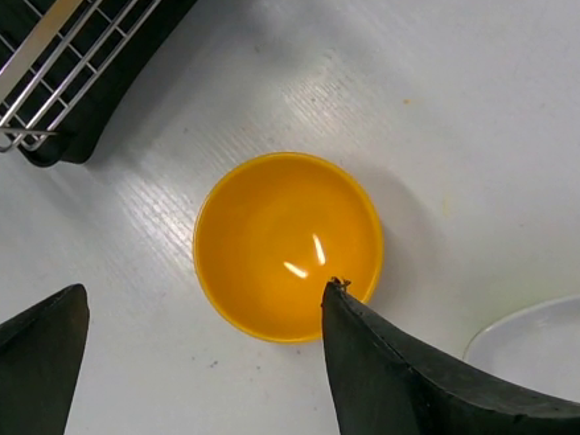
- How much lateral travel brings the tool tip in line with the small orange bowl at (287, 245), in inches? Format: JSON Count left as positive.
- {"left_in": -1.9}
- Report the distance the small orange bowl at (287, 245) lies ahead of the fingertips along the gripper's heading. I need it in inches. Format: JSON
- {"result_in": 5.2}
